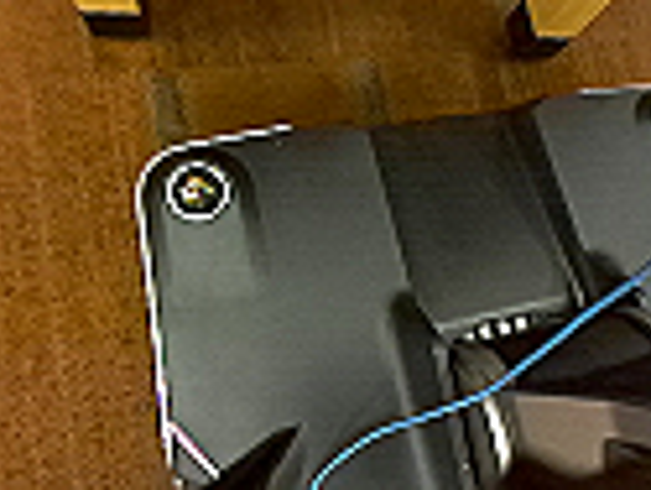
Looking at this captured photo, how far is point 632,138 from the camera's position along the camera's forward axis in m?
0.512

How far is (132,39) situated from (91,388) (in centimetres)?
51.6

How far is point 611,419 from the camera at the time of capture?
25.0 centimetres

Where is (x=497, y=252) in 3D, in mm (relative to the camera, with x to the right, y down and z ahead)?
(179, 8, 478)

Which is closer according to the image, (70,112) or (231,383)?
(231,383)

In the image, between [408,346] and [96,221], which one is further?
[96,221]

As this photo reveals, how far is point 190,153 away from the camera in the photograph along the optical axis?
45.2 cm

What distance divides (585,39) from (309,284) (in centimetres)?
80.5

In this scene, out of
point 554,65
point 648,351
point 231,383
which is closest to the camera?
point 648,351

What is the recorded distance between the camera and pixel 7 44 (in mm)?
729

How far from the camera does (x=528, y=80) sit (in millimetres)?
834

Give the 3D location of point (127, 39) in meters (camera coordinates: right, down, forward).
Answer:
(-0.299, -0.314, 0.751)

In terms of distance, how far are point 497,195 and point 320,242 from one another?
208mm

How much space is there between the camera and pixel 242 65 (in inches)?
30.29

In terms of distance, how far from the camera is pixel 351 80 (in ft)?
2.594

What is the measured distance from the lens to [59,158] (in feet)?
2.333

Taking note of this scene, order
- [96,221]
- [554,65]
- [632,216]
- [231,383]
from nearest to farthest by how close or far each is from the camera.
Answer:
[231,383] → [632,216] → [96,221] → [554,65]

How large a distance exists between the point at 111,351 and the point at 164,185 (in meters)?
0.346

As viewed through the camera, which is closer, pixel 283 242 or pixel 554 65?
pixel 283 242

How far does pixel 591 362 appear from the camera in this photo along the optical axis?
1.099ft

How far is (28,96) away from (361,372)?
2.101 ft

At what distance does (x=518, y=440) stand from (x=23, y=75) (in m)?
0.795

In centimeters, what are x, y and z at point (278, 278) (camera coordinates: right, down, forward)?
(-4.1, 3.1, 43.1)
